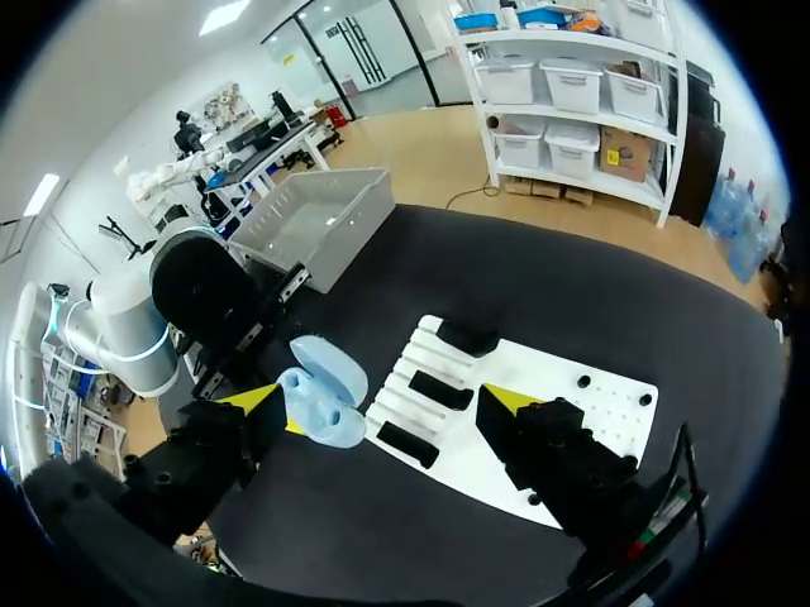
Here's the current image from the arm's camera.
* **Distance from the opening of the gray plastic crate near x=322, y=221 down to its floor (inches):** 3.1
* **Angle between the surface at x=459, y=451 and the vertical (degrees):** 89
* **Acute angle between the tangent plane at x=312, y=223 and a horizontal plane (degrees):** 2
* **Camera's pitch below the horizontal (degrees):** 52
